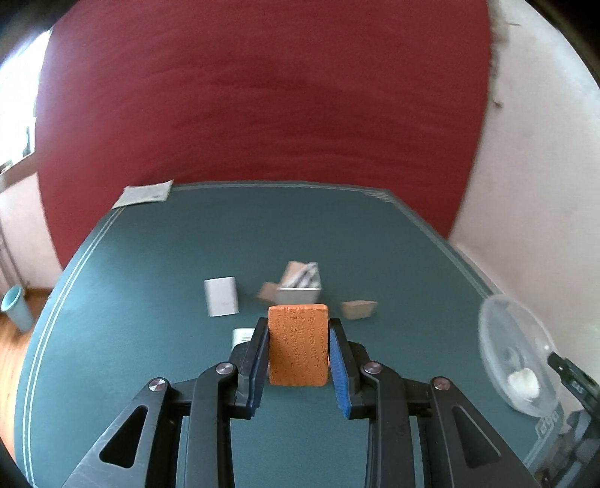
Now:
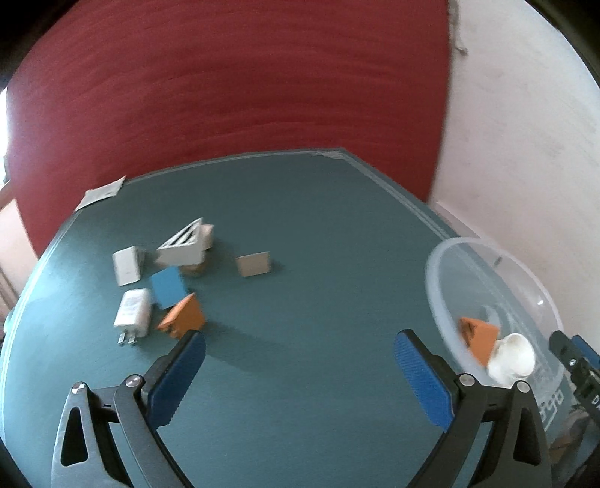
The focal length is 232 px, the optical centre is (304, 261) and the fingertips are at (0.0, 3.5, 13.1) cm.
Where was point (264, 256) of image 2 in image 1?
[371, 305]
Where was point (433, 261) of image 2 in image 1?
[482, 315]
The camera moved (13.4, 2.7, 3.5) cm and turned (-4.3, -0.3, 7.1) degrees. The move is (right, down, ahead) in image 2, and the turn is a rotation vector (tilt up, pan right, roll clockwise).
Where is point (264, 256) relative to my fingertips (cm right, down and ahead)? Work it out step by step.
In image 1: (371, 305)
Lens distortion: small
Without the rotation = (371, 305) rotated by (4.3, 0.3, -7.1) degrees = (375, 279)
Parallax in x = 375 - 264 = 111 px
Pixels from centre = 375 - 304 = 71 px
Depth = (focal length * move right - pixels from centre * move ahead) / parallax = (232 * 13.4 - 71 * 3.5) / 111 = (3108.8 - 248.5) / 111 = 2860.3 / 111 = 25.8 cm
Right of the camera = (x - centre x) * depth / focal length = (264 - 304) * 25.8 / 232 = -4.4 cm
Down from the camera = (y - centre y) * depth / focal length = (256 - 261) * 25.8 / 232 = -0.6 cm
From the fingertips = (right, down, depth) - fingertips = (-4.4, -0.6, 25.8) - (0.0, 3.5, 13.1) = (-4.4, -4.1, 12.7) cm
Between the fingers? no
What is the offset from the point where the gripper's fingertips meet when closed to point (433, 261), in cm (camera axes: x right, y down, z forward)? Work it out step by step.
In image 1: (482, 315)
Lens distortion: too large to triangulate
Estimated depth ≈ 23.1 cm
Right of the camera ≈ 14.5 cm
Down from the camera ≈ -0.1 cm
From the fingertips = (right, down, depth) - fingertips = (14.5, -0.1, 23.1) - (0.0, 3.5, 13.1) = (14.5, -3.6, 10.0) cm
Between the fingers? no
